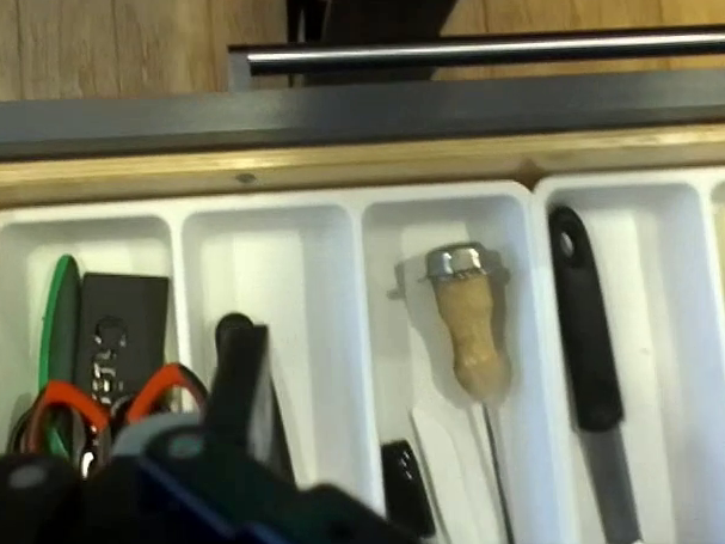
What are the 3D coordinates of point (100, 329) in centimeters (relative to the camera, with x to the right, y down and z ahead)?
(-13.8, 3.0, 45.9)

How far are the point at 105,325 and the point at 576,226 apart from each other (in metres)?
0.263

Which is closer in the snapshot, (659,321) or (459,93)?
(459,93)

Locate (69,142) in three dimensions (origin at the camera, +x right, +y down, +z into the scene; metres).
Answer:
(-0.143, -0.063, 0.424)

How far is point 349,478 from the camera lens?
46.0cm

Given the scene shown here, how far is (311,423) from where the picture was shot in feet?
1.569

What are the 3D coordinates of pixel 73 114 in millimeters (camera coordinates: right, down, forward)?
(-141, -77, 424)

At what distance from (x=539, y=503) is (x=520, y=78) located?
0.220 metres

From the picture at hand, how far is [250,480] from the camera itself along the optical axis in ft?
0.355

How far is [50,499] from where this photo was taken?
10.3 cm

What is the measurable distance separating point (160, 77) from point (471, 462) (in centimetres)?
92.2

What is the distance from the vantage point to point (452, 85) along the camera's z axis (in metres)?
0.444

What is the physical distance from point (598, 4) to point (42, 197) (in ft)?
3.473

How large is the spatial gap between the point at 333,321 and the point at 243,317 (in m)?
0.049

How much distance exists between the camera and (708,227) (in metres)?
0.485

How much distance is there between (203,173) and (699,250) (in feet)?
0.894

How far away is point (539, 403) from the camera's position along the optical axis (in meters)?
0.459

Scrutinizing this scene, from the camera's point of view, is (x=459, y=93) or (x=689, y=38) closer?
(x=459, y=93)

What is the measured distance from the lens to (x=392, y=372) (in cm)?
48.5

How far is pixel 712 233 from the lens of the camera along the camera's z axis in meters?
0.486
